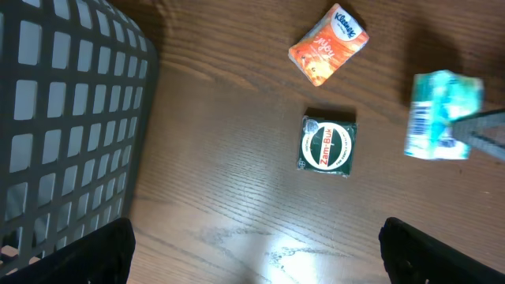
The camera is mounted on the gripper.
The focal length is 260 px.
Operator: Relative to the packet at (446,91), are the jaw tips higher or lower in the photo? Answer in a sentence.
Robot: In the photo, the jaw tips appear lower than the packet at (446,91).
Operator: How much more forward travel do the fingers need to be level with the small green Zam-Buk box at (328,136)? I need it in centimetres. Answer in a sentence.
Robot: The approach-axis offset between the TCP and the small green Zam-Buk box at (328,136) is 19.6 cm.
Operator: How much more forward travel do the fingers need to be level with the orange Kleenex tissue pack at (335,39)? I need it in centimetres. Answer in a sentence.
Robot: The approach-axis offset between the TCP and the orange Kleenex tissue pack at (335,39) is 22.0 cm.
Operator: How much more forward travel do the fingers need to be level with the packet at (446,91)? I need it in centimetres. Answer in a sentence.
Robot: The approach-axis offset between the TCP and the packet at (446,91) is 14.7 cm.
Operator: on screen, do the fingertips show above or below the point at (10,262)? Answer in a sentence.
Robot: The fingertips appear above the point at (10,262) in the camera image.
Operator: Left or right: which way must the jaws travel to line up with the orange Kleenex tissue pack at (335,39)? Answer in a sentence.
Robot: Relative to my fingers, the orange Kleenex tissue pack at (335,39) is on my right.
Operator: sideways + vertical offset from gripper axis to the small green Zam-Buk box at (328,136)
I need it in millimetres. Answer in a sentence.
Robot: The in-plane displacement from the gripper axis to the small green Zam-Buk box at (328,136) amounts to 85 mm to the right and 52 mm down.
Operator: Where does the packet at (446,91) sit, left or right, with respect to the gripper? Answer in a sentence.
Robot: The packet at (446,91) lies to the gripper's right.
